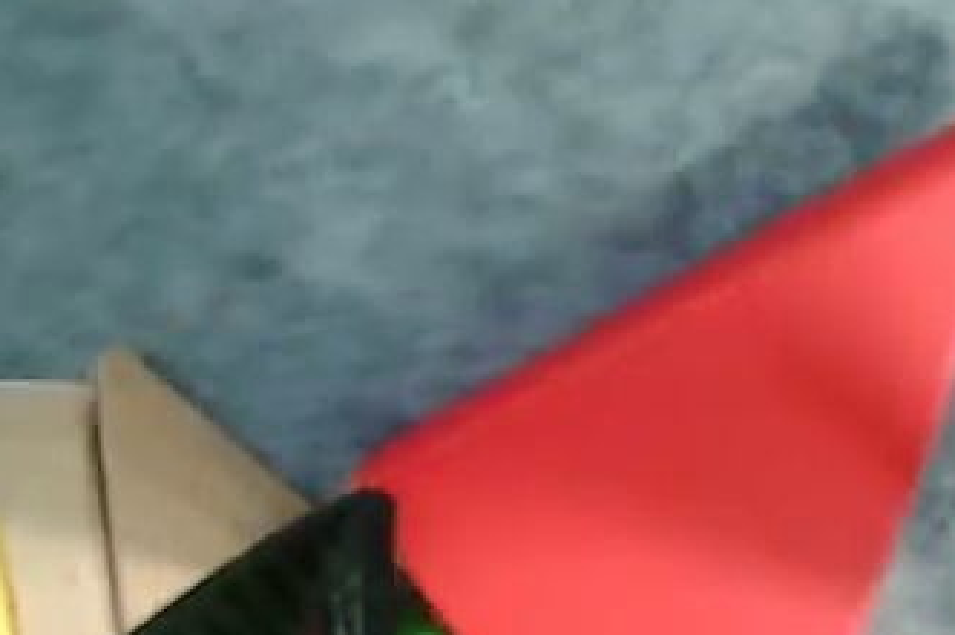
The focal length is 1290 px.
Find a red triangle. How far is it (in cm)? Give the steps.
Position in the image: (651, 524)
Edges: (480, 390), (894, 542)
Size in pixels = √((894 - 480)² + (542 - 390)²) = 441 px
True size ≈ 3.8 cm
Depth = focal length · true size / size in pixels = 1290 · 3.8 / 441 = 11.1 cm
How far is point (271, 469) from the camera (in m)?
0.126
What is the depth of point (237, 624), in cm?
9.9
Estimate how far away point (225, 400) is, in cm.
12.4
